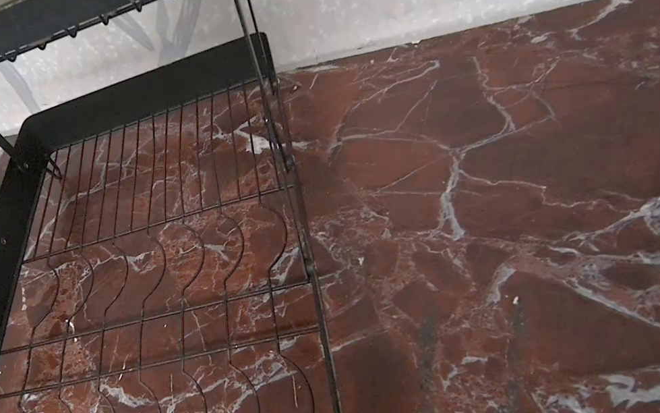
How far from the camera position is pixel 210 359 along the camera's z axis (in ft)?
1.10

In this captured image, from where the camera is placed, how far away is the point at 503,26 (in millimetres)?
504

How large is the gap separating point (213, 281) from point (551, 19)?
38.5 centimetres

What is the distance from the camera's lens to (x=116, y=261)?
0.40 meters

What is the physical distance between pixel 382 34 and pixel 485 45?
10.9 centimetres

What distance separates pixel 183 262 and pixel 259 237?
73mm

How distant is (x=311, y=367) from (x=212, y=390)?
7.6 centimetres

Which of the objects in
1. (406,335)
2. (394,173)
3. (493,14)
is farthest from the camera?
(493,14)

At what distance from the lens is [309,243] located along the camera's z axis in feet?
1.26

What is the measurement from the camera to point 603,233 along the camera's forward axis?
14.33 inches

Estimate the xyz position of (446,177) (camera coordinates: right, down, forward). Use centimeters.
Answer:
(8.8, -2.1, 40.9)

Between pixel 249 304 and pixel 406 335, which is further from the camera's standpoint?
pixel 249 304

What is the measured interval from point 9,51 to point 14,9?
0.065 feet

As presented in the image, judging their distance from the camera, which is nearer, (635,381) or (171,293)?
(635,381)

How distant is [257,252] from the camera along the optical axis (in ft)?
1.27

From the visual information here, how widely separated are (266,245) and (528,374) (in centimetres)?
20.0

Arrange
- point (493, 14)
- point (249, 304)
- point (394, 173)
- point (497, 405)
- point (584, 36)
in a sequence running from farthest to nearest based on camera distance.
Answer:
point (493, 14) > point (584, 36) > point (394, 173) > point (249, 304) > point (497, 405)

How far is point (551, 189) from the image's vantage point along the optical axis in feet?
1.28

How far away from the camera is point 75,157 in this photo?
50.2cm

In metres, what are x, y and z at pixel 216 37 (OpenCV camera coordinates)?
(-0.136, -0.184, 0.530)

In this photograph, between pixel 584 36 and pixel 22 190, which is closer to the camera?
pixel 22 190

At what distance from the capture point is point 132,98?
1.513ft

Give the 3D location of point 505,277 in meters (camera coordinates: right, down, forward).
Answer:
(0.115, 0.047, 0.353)
